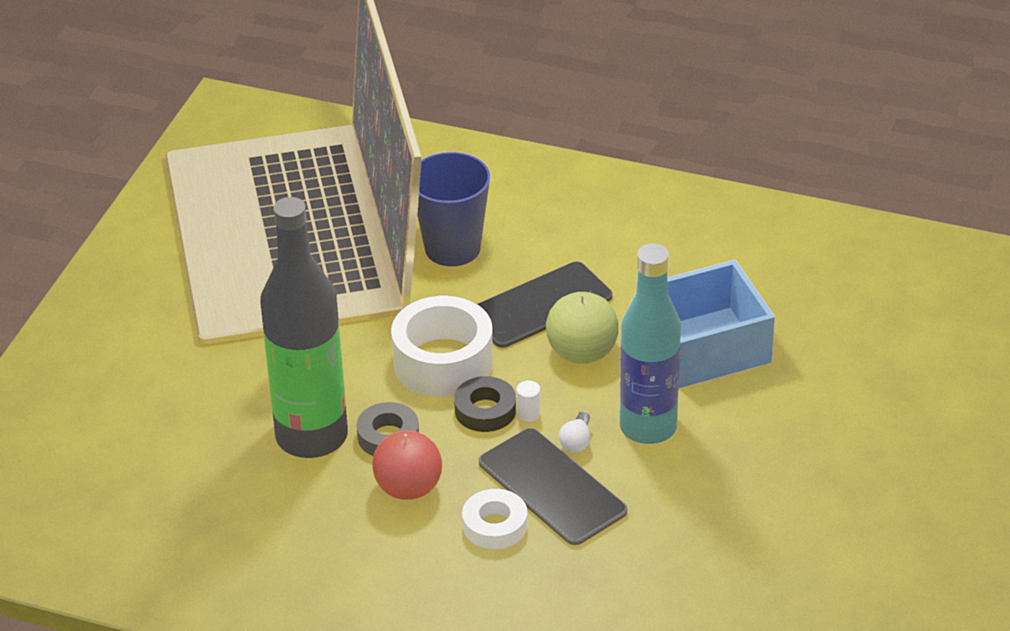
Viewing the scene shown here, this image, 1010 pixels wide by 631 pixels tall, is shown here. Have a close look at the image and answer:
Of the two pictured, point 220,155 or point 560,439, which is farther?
point 220,155

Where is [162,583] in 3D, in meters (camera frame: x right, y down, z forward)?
(-0.334, 0.261, 2.417)

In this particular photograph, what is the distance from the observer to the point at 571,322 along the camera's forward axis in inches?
102.13

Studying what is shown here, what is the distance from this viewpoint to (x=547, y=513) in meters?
2.47

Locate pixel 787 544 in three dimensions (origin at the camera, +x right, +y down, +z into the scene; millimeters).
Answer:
(278, 225, 2440)

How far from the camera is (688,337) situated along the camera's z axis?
2.57 m

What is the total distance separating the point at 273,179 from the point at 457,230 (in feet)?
0.88

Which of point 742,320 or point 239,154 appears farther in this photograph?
point 239,154

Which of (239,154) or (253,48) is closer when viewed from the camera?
(239,154)

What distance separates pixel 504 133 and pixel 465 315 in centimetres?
161.4

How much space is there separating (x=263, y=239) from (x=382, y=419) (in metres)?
0.33

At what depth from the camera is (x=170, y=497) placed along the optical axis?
8.214ft

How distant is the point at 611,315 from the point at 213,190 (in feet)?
1.73

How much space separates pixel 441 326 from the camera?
2662 millimetres

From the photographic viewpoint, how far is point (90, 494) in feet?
8.23

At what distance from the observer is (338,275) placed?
273.5 centimetres

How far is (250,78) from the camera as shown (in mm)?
4354
